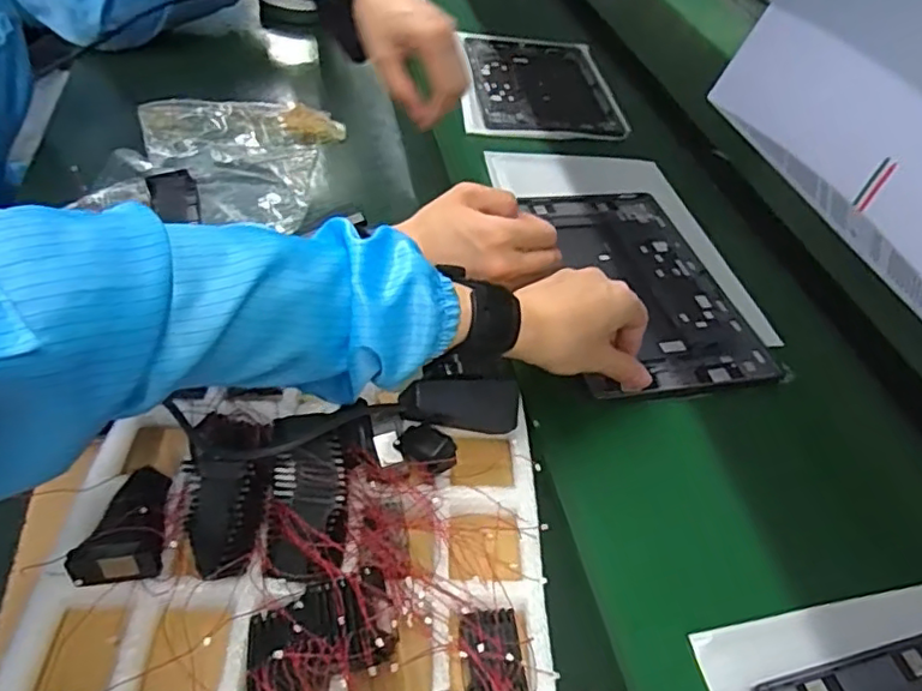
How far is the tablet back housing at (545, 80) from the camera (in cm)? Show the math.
Edges: (462, 110), (625, 119)
Actual size ≈ 21.4 cm
Apparent size = √((625 - 462)² + (119 - 110)²) = 163 px
Focal length ≈ 680 px
Depth = focal length × actual size / apparent size = 680 × 21.4 / 163 = 89.3 cm
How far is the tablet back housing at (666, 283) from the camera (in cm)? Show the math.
Edges: (521, 199), (782, 375)
Actual size ≈ 27.7 cm
Apparent size = √((782 - 521)² + (375 - 199)²) = 315 px
Depth = focal length × actual size / apparent size = 680 × 27.7 / 315 = 59.8 cm
